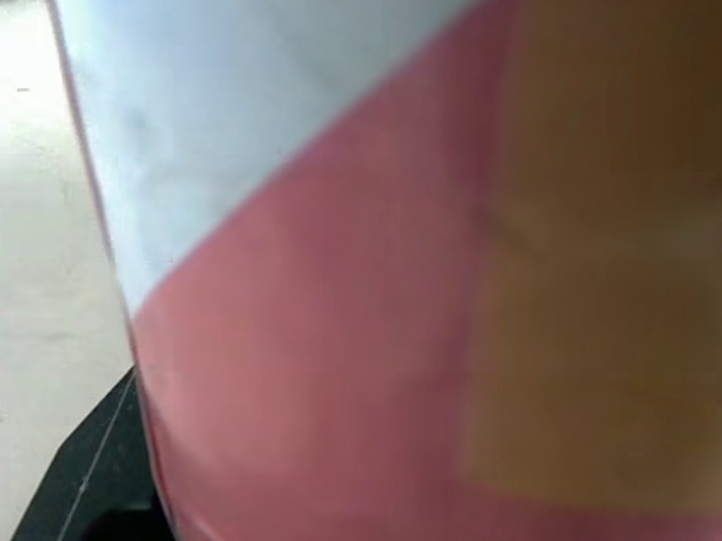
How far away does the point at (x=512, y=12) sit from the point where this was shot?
That's 4.4 centimeters.
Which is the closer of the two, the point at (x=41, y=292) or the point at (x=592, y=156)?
The point at (x=592, y=156) sits closer.
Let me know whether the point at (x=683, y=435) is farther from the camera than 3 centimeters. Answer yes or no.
yes
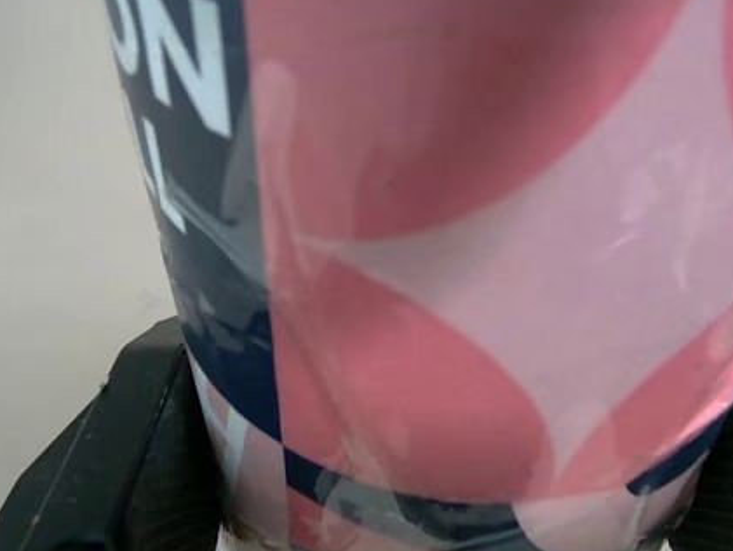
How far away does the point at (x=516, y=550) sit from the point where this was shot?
That's 6.1 centimeters.
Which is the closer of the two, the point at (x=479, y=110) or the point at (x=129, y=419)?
The point at (x=479, y=110) sits closer.
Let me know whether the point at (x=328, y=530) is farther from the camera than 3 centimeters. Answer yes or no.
yes
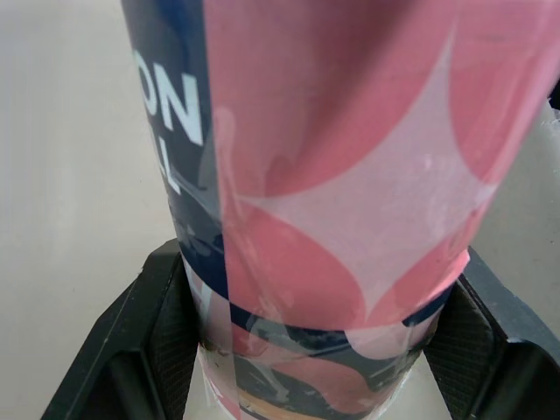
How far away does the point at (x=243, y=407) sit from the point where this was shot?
That's 7.8 centimeters.
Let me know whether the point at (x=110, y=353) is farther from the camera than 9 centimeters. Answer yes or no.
no
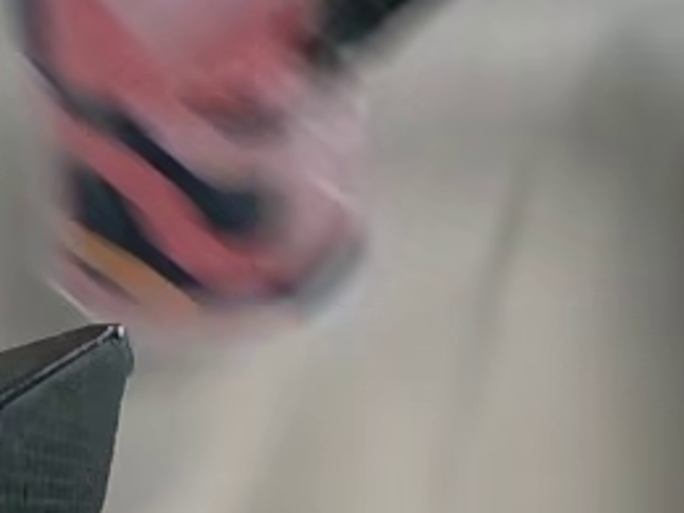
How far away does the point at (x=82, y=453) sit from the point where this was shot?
That's 8.9 centimeters.
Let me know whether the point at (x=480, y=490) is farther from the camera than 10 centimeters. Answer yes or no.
yes
